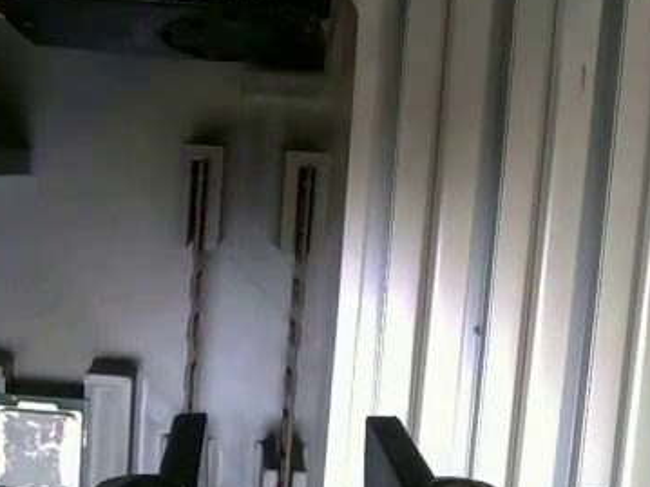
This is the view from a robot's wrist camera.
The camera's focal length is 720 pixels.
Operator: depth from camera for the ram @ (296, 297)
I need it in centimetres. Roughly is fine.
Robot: 26 cm
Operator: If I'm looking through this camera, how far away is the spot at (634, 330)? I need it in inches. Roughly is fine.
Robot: 11 in
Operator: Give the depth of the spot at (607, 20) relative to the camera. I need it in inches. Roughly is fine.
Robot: 11 in
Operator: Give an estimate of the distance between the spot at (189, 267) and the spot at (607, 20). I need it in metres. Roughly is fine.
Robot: 0.18 m
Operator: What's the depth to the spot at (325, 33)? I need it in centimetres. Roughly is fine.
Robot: 20 cm
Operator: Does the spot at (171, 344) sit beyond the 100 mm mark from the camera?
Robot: Yes
